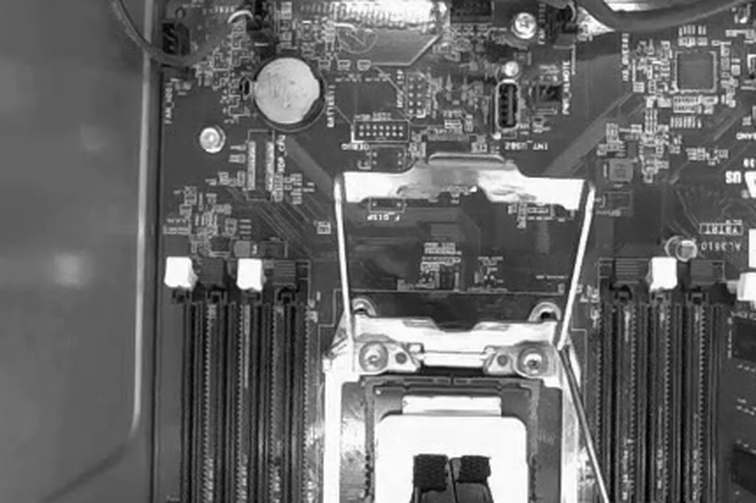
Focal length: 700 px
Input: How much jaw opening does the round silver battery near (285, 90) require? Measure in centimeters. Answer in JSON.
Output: {"estimate_cm": 2.1}
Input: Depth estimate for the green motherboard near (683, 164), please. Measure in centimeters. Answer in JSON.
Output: {"estimate_cm": 20.8}
